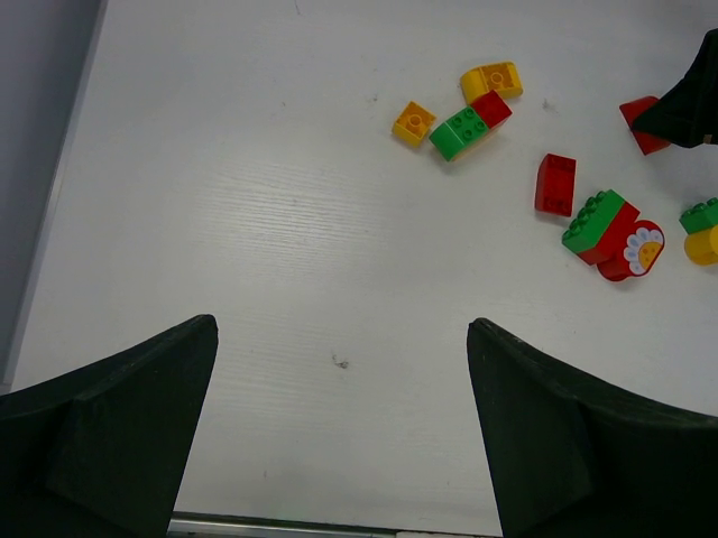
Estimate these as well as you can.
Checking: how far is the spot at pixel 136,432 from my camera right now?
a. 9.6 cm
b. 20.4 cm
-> a
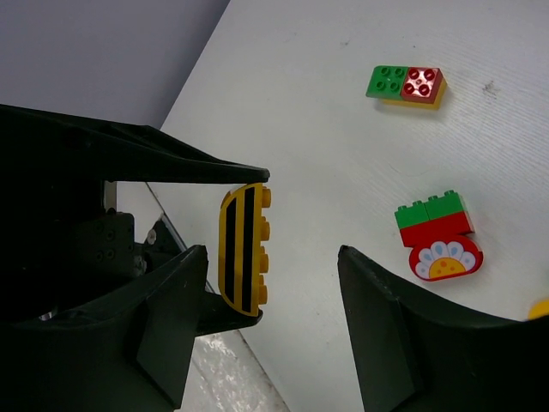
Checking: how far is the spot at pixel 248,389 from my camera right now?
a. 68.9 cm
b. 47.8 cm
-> b
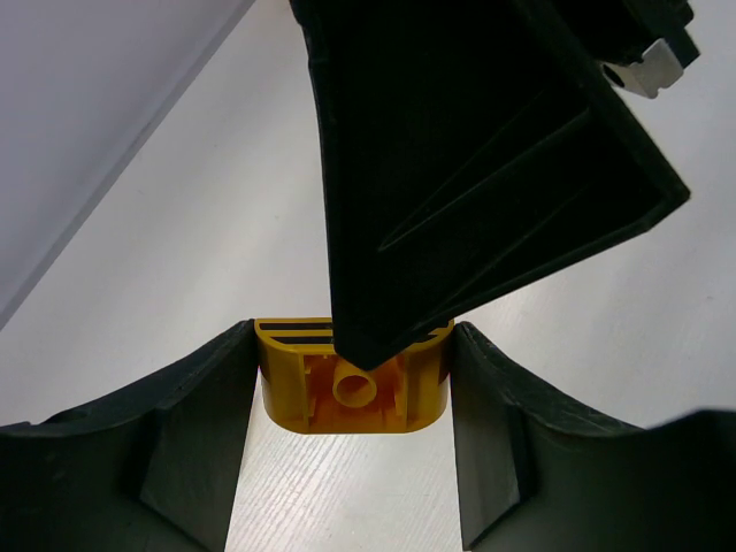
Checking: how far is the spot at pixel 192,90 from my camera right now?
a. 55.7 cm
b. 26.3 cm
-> a
